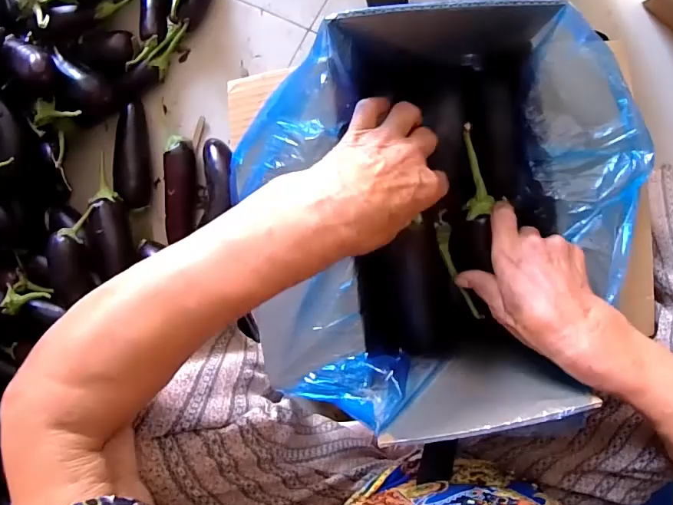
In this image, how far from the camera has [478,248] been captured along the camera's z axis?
1.348ft

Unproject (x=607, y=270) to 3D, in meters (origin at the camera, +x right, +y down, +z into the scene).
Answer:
(0.228, 0.021, 0.354)

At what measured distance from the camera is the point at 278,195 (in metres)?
0.271

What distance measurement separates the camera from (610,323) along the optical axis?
11.95 inches

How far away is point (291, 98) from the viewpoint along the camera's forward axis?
1.208 ft

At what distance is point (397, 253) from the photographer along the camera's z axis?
1.346 ft

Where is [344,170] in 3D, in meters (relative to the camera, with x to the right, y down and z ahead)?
(0.005, -0.050, 0.283)

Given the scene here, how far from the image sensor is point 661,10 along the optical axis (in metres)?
0.585

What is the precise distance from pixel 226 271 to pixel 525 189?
0.905 feet

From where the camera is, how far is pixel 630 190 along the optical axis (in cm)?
35.5

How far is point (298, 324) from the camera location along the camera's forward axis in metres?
0.415

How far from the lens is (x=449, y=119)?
404 millimetres

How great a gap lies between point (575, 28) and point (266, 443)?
1.409 feet

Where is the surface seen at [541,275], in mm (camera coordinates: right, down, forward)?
(152, 20, 329)

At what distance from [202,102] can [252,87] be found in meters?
0.336

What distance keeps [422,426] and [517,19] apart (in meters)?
0.359
